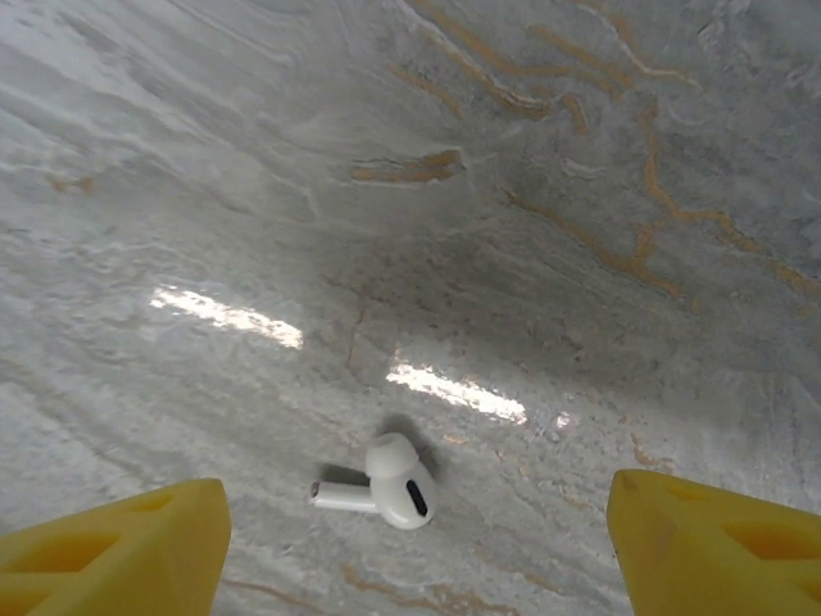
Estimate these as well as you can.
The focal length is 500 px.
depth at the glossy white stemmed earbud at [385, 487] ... 119 mm
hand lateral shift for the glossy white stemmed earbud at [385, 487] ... left 8 mm
